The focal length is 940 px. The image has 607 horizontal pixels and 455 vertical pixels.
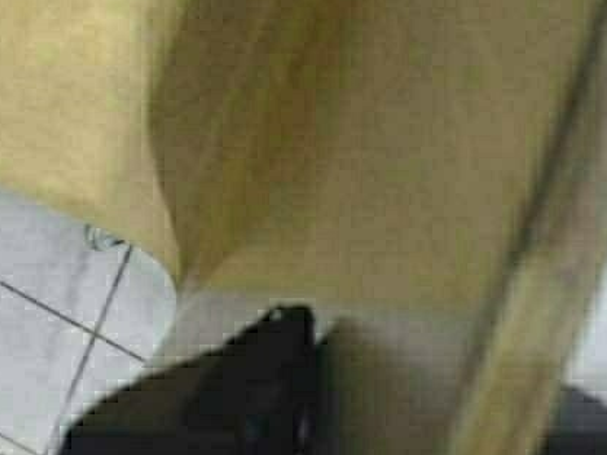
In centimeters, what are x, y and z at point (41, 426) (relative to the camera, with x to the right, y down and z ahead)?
(-34.8, 26.6, 127.9)

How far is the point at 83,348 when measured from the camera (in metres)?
1.189

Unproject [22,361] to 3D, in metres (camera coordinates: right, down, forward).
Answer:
(-0.354, 0.170, 1.218)

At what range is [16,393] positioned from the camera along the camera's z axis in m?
1.254

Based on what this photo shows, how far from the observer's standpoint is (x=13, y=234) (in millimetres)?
1111

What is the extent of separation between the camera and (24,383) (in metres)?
1.240

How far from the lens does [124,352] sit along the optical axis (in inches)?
46.80

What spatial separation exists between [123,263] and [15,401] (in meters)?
0.301

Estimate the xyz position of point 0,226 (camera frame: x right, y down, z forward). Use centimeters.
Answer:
(-34.5, -0.1, 110.8)

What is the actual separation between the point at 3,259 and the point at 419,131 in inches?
38.79

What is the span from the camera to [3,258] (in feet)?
3.717

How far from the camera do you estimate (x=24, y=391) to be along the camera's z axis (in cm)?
124.9

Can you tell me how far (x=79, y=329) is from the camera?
1172mm

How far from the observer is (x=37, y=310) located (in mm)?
1166
